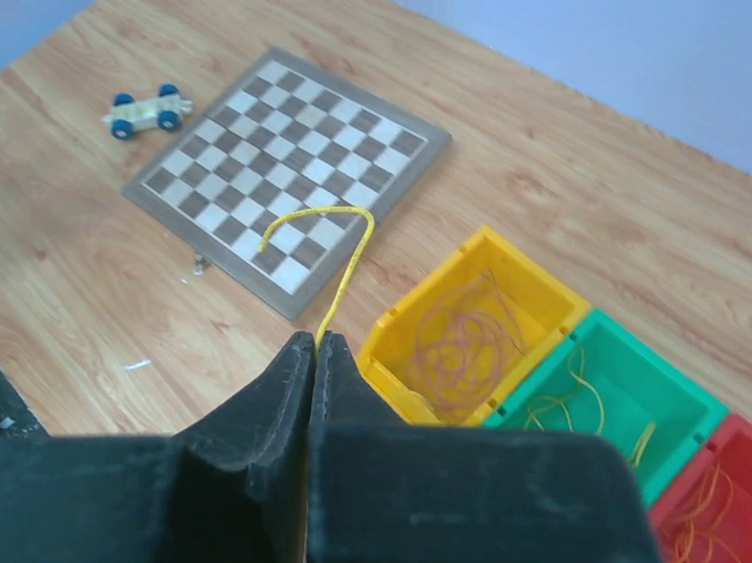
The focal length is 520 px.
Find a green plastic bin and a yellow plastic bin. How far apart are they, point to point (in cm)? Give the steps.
Green plastic bin: at (646, 393), depth ≈ 44.1 cm
Yellow plastic bin: at (477, 324), depth ≈ 51.9 cm
Difference in the image plane ≈ 13.6 cm
Depth difference = 51.9 − 44.1 = 7.8 cm
Distance = √(difference in the image plane² + depth difference²) = √(13.6² + 7.8²) = 15.7 cm
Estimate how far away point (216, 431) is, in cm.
7.9
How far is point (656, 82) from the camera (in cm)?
55.4
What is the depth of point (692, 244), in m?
0.527
